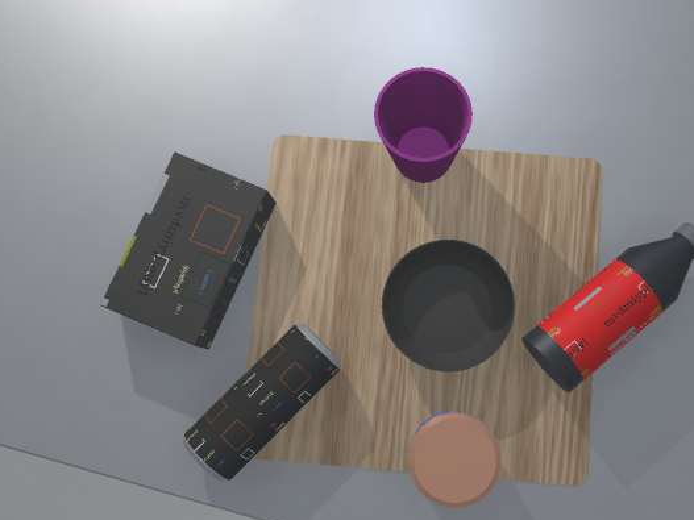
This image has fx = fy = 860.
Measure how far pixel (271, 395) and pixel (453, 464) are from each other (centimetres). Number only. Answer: 16.5
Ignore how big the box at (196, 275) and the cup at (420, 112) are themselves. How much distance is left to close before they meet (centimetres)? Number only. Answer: 10.5
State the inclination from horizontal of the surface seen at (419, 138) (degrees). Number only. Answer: 0
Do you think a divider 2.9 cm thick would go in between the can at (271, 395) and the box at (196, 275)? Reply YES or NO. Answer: YES
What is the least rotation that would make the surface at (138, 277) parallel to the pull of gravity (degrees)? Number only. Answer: 90
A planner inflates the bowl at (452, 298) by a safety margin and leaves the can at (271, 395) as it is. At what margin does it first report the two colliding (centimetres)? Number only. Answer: 4.5
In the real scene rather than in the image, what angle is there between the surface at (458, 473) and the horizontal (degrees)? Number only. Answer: 0
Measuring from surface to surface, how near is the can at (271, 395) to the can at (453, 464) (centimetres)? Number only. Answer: 8.0
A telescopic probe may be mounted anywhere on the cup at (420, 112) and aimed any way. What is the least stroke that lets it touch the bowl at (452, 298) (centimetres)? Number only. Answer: 5.6
